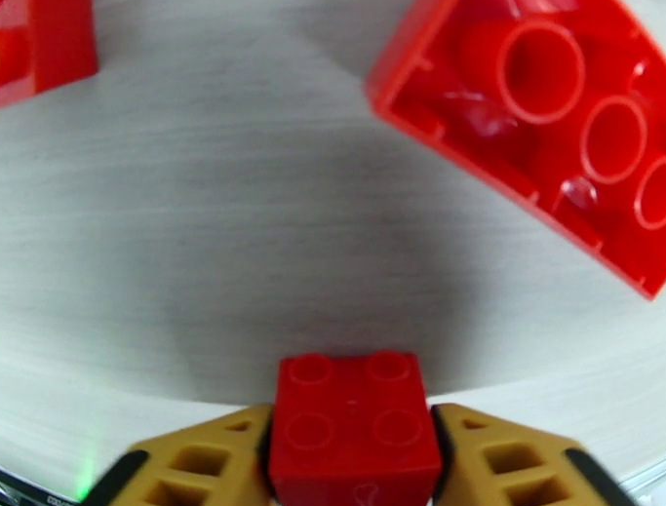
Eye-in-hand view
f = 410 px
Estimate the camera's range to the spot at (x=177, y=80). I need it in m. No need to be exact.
0.06m.
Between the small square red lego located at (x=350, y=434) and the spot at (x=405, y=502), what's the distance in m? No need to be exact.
0.02m.
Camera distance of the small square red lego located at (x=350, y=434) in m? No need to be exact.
0.07m.
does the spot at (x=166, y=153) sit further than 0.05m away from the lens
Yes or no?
Yes.
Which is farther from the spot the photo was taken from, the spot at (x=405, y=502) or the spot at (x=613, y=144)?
The spot at (x=405, y=502).
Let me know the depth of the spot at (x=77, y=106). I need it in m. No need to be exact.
0.06m.
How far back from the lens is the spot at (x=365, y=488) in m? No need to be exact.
0.07m.
